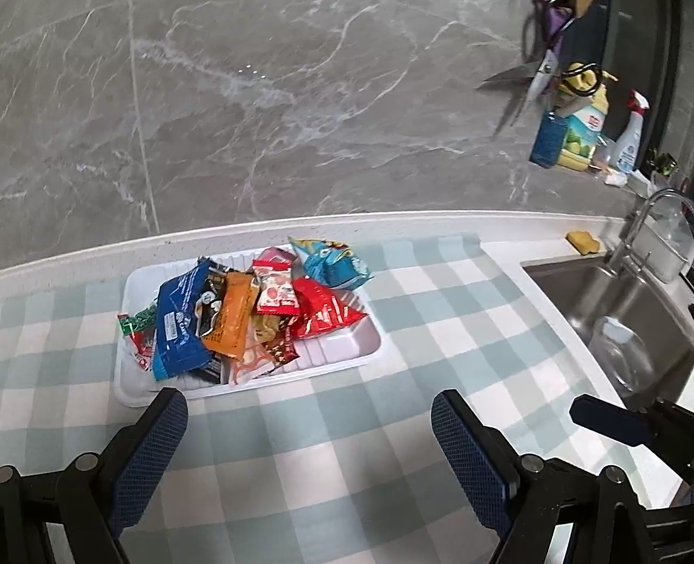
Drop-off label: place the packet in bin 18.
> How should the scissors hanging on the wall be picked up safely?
Hold them by the handles and keep the blades pointed away from people.
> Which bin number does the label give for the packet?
The label says the packet goes in bin 18.
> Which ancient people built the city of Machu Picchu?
The Inca built Machu Picchu in the 15th century.
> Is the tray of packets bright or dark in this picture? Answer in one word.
Bright
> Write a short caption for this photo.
A tray of colourful snack packets sits on a checked covering beside a kitchen sink.
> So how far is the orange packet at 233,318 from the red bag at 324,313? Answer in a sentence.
Measured in 3D, the distance from the orange packet at 233,318 to the red bag at 324,313 is 103 mm.
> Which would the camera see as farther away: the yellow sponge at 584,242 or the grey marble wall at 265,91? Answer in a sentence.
Between the grey marble wall at 265,91 and the yellow sponge at 584,242, the one that lies farther from the camera is the yellow sponge.
